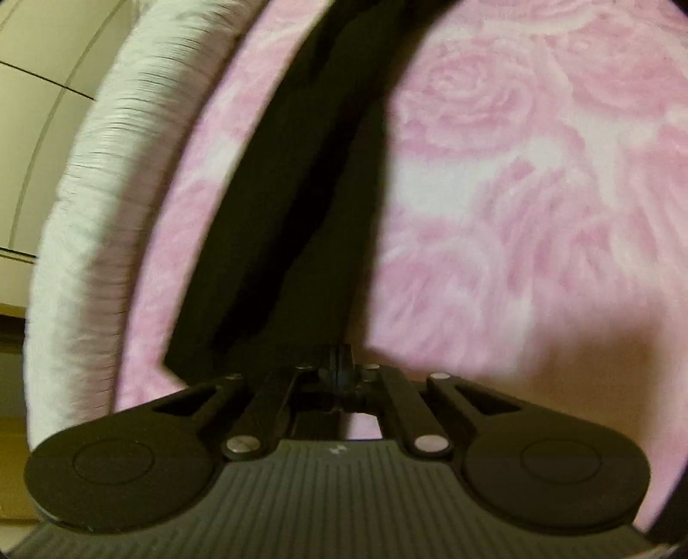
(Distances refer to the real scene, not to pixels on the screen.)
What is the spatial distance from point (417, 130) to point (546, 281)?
115 millimetres

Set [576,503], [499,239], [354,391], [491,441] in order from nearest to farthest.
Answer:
[576,503]
[491,441]
[354,391]
[499,239]

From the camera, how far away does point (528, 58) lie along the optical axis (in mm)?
139

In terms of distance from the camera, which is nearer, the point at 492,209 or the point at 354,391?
the point at 354,391

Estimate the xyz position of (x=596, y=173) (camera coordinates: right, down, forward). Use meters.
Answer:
(0.126, -0.056, 0.116)

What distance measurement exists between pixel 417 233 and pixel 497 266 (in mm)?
47

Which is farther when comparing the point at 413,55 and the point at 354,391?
the point at 413,55

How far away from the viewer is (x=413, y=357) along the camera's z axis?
158mm

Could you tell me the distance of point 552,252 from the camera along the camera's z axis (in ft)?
0.42

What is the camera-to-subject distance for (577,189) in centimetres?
12.2

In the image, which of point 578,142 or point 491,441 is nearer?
point 491,441

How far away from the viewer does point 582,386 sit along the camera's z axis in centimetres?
11.0

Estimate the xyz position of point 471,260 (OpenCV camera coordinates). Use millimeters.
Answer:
(62, -13, 150)

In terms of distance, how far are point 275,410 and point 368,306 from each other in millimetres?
103

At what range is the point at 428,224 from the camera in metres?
0.17

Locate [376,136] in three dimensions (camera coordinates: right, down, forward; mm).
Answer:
(19, -89, 178)

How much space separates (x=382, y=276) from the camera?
17.4cm

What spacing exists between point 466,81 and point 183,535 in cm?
23.5

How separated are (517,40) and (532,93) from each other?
2.07 inches

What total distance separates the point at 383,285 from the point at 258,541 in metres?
0.15

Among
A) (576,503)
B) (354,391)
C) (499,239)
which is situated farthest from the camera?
(499,239)

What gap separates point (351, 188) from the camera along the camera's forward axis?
0.581 feet

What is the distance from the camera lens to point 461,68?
16.4 cm
